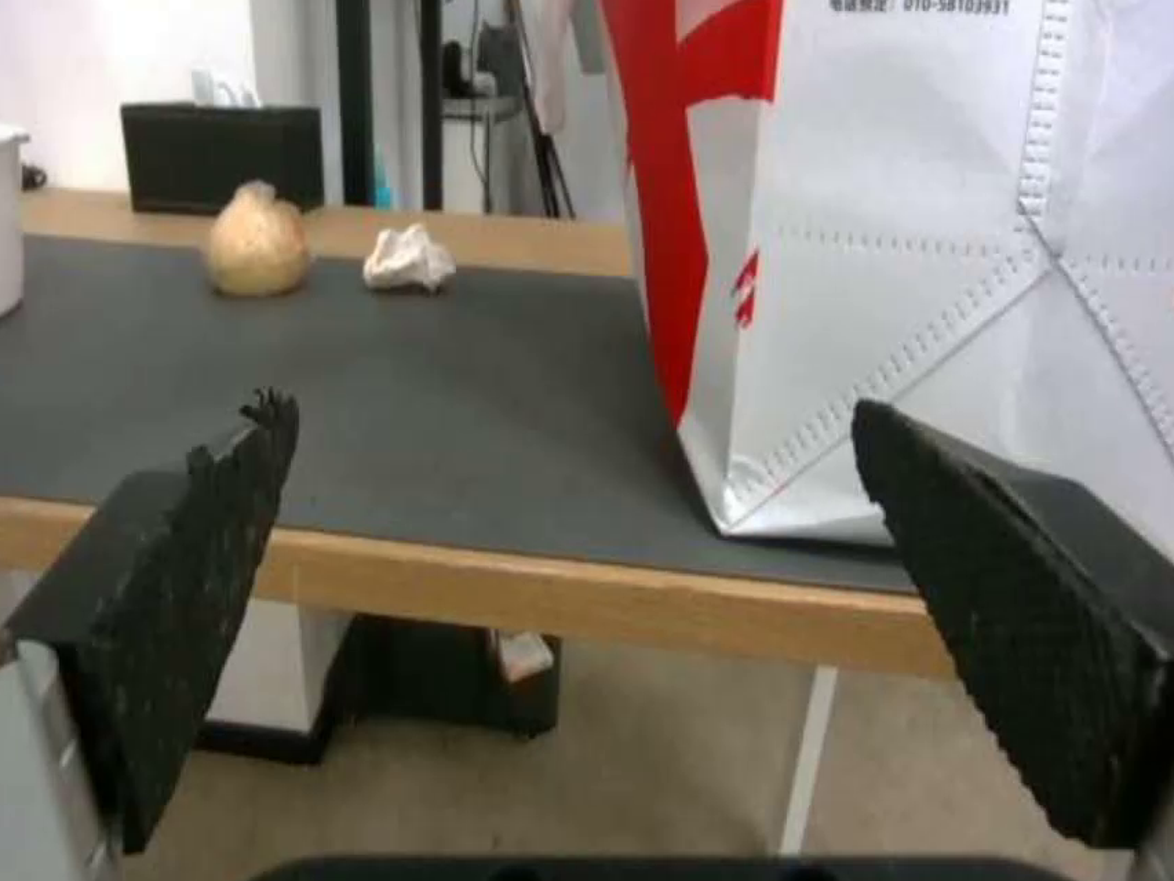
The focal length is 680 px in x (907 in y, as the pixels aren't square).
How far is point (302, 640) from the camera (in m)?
1.194
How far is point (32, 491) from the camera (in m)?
0.295
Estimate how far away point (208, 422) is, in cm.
35.5
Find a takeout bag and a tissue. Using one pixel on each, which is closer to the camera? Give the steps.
Takeout bag: at (901, 134), depth ≈ 23.0 cm
Tissue: at (405, 258), depth ≈ 55.4 cm
Depths: 23.0 < 55.4
Closer to the camera: takeout bag
